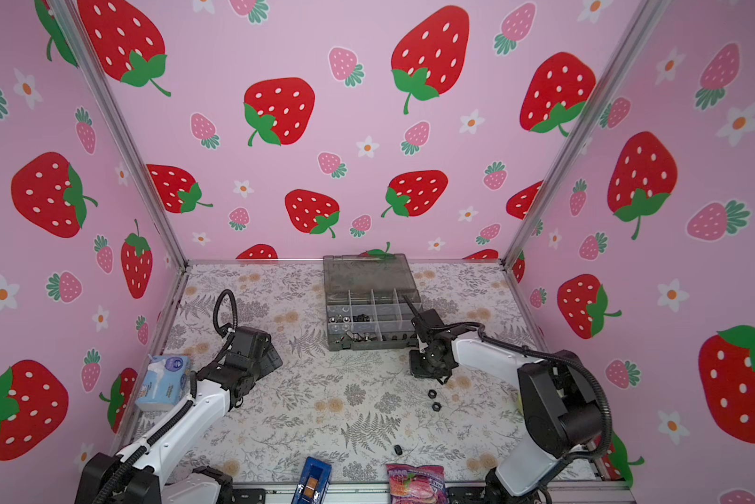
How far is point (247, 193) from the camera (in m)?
1.066
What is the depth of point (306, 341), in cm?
102.5
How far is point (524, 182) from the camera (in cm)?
104.3
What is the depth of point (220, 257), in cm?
126.4
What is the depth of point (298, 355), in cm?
99.9
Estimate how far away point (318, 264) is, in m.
1.229
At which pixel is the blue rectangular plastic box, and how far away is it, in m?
(311, 486), 0.714 m
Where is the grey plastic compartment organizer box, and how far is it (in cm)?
(370, 299), 112.3 cm
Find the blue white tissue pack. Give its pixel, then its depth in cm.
(161, 385), 86.7 cm
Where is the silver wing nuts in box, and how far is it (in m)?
(357, 338), 1.020 m
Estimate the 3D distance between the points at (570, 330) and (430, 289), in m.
0.402
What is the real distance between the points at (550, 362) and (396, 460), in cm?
45.4
